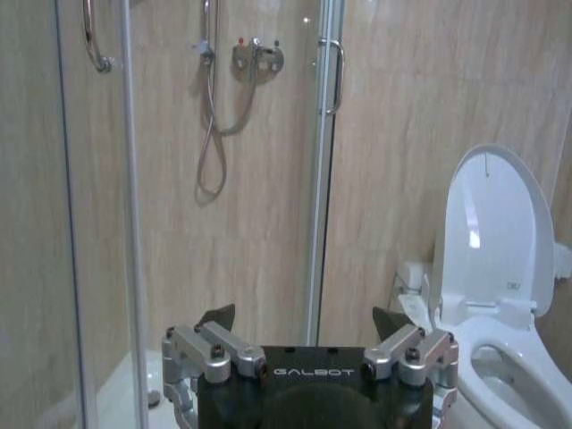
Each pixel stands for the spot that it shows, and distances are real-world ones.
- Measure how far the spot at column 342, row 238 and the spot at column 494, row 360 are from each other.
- 2 ft
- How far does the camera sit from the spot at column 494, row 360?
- 3 ft
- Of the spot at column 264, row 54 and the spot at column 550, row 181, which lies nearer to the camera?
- the spot at column 264, row 54
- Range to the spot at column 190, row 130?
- 4 ft
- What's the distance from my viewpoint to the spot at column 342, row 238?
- 4 ft
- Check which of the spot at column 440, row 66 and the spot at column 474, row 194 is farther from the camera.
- the spot at column 440, row 66
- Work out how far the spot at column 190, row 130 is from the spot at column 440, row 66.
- 3 ft
